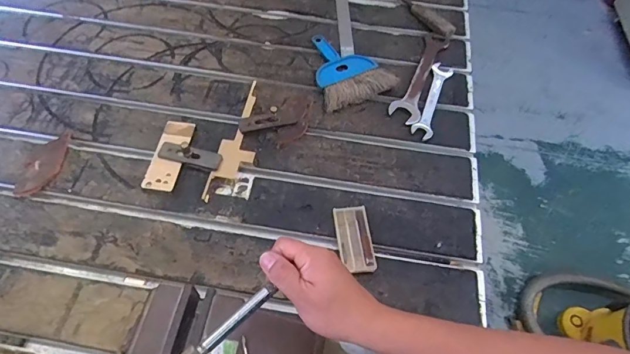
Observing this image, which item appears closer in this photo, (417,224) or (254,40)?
(417,224)

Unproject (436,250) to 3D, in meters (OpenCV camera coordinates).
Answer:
(0.176, 0.107, 0.589)

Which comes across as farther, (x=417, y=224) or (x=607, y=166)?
(x=607, y=166)

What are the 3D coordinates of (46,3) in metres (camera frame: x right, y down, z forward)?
(-0.555, -0.359, 0.837)

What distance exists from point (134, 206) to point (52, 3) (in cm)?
53.9

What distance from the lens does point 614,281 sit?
134.5 centimetres

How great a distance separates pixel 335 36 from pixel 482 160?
98.8cm

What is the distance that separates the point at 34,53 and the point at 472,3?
193.2cm

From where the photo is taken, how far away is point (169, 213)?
23.78 inches

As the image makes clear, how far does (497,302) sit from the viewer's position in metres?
1.296

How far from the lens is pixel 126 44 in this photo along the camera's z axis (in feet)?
2.562

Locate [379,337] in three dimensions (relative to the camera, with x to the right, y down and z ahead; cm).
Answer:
(5.3, 13.4, 33.7)

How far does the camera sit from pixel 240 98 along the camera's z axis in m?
0.722

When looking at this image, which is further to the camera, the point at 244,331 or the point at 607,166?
the point at 607,166

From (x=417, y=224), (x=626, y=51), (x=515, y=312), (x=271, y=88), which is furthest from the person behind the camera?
(x=626, y=51)

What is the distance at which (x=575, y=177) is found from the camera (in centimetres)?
155.7

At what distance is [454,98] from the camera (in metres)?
0.739

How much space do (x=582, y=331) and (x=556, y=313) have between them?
0.082 meters

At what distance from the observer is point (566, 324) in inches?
48.74

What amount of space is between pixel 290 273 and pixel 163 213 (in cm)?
32.4

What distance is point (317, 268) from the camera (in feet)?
1.156

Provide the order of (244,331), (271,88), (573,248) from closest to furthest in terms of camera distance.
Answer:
(244,331), (271,88), (573,248)

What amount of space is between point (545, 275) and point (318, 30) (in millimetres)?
1054
